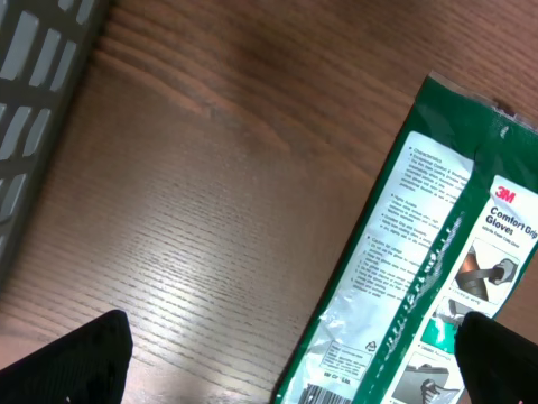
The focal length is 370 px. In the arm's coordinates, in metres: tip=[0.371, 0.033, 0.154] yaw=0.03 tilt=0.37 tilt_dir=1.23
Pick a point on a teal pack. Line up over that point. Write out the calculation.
Teal pack: pixel (475, 181)
Where the gripper would land: (257, 225)
Gap right in the image ≈ 0.152 m
Gap up in the image ≈ 0.032 m
Image right, in the arm's axes = (cos(yaw), sin(yaw)) = (cos(0.03), sin(0.03)) = (1.000, 0.030)
Image up, in the arm's axes = (-sin(yaw), cos(yaw)) = (-0.030, 1.000)
Move = gap right × image right + gap up × image up = 0.152 × (1.000, 0.030) + 0.032 × (-0.030, 1.000) = (0.151, 0.037) m
Target = tip + move = (0.371, 0.033) + (0.151, 0.037) = (0.522, 0.070) m
Length of the move = √(0.151² + 0.037²) = 0.155 m
Lined up before the move (within 0.02 m)? 0.155 ≥ 0.02, so no
